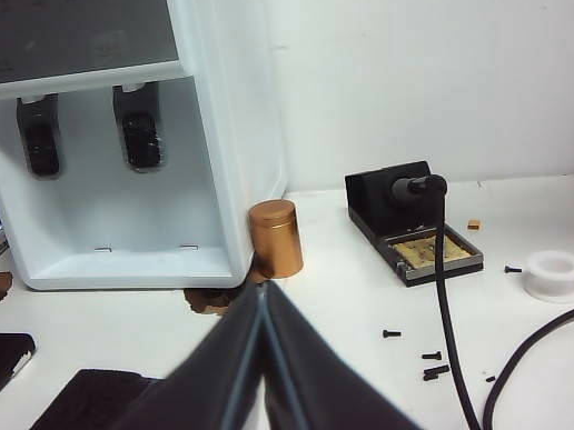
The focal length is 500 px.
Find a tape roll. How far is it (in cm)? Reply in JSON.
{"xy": [553, 275], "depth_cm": 40.8}
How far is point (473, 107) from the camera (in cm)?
60.7
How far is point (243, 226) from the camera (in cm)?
47.1
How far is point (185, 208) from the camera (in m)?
0.508
